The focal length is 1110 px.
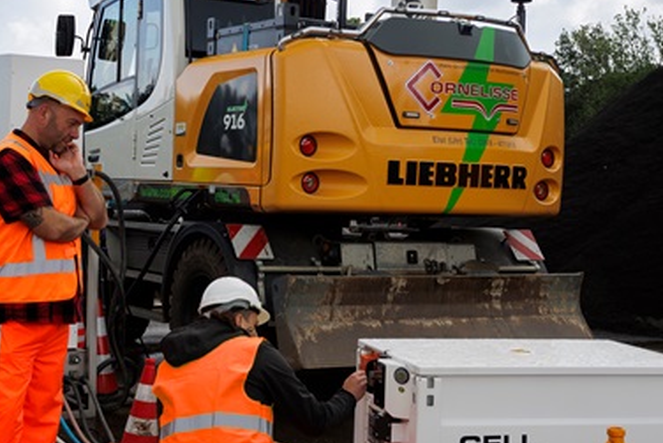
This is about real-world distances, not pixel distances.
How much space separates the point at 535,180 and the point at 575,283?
2.35 feet

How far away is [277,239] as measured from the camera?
723cm

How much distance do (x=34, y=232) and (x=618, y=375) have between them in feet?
7.57

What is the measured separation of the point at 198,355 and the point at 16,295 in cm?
87

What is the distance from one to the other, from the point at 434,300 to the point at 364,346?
8.37 feet

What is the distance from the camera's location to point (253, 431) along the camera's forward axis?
13.0 ft

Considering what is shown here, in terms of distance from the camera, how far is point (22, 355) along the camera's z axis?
435 centimetres

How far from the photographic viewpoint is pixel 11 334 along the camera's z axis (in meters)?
4.34

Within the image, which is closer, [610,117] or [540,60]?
[540,60]

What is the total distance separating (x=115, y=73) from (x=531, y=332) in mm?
3801

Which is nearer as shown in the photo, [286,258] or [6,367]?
[6,367]

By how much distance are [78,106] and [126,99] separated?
4.04 meters

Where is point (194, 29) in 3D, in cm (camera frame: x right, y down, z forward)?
(-99, -139, 800)

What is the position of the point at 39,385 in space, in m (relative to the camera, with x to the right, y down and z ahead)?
(-1.19, 0.67, 4.45)

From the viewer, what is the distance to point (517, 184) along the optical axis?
24.2 feet

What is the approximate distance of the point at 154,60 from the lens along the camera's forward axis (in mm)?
8130

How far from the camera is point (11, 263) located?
4365 millimetres

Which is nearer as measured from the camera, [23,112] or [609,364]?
[609,364]

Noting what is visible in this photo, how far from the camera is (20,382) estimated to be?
4.34m

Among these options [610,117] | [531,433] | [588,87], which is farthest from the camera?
[588,87]

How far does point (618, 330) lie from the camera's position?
12.7 metres

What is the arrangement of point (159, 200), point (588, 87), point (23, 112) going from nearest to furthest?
1. point (23, 112)
2. point (159, 200)
3. point (588, 87)

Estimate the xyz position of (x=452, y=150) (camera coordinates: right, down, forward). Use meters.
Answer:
(0.75, -0.44, 7.08)
